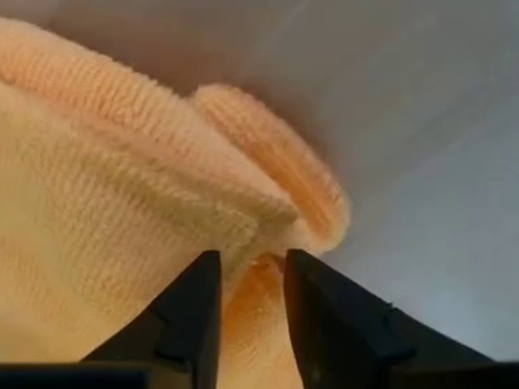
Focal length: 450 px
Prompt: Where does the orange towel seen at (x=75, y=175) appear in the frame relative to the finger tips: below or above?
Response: above

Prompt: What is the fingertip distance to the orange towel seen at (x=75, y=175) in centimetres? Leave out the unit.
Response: 5.0

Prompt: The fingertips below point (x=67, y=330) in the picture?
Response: no

